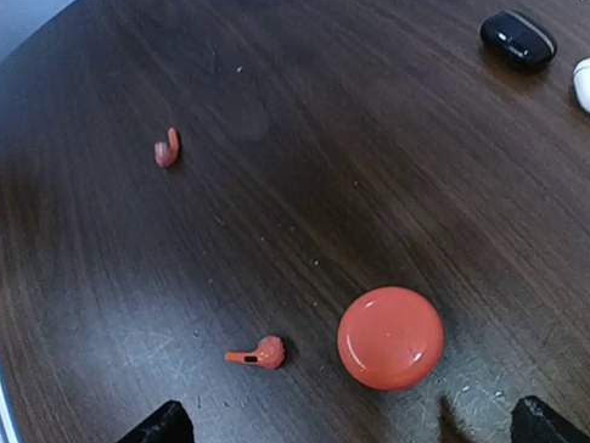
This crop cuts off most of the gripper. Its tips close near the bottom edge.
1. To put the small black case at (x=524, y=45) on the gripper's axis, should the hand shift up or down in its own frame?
up
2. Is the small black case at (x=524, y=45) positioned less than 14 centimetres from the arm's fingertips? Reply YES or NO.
NO
